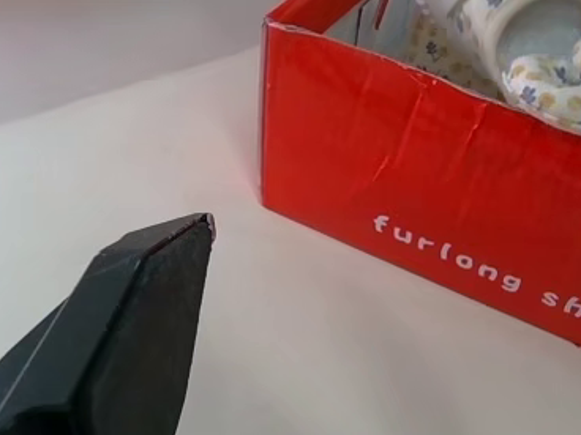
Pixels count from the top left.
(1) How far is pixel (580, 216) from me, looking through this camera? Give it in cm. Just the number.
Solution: 17.6
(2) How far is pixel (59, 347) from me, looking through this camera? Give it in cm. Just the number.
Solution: 6.8
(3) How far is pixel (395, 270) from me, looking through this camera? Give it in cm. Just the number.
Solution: 23.1
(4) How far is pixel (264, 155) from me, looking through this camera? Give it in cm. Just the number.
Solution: 22.9
